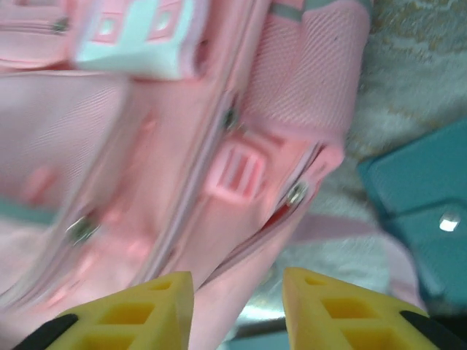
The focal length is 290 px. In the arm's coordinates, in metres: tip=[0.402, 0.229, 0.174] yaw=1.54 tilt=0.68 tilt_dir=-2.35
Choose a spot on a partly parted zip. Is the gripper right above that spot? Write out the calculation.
Partly parted zip: pixel (298, 192)
Where the gripper would land: (335, 218)
Gap right in the picture ≈ -0.009 m
Gap up in the picture ≈ 0.024 m
Picture right, in the arm's axes = (cos(yaw), sin(yaw)) = (cos(1.54), sin(1.54)) = (0.031, 1.000)
Picture up, in the arm's axes = (-sin(yaw), cos(yaw)) = (-1.000, 0.031)
Move = gap right * picture right + gap up * picture up = -0.009 * (0.031, 1.000) + 0.024 * (-1.000, 0.031) = (-0.024, -0.008) m
Goal = tip + move = (0.402, 0.229) + (-0.024, -0.008) = (0.378, 0.221) m
Distance to move = sqrt((-0.024)^2 + (-0.008)^2) = 0.025 m
Lined up (within 0.02 m)? 0.025 >= 0.02, so no
